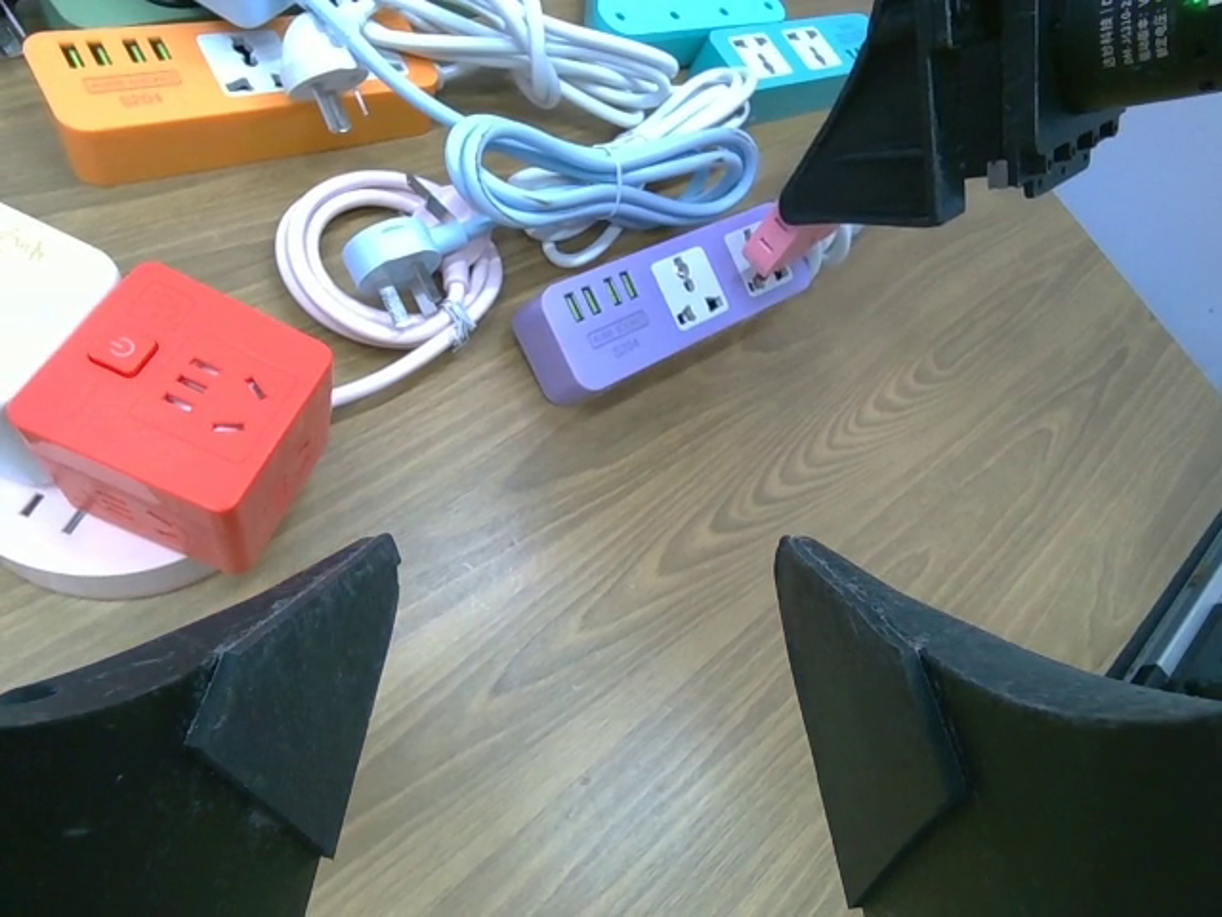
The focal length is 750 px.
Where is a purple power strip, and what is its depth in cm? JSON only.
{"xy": [608, 323], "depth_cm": 33.1}
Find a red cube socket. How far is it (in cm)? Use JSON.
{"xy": [176, 419], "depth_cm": 19.5}
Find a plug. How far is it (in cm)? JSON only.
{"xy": [319, 67], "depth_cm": 29.3}
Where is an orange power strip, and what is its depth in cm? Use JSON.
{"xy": [184, 96], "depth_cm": 29.8}
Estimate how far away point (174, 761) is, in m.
0.077
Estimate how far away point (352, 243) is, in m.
0.287
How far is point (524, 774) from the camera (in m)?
0.276
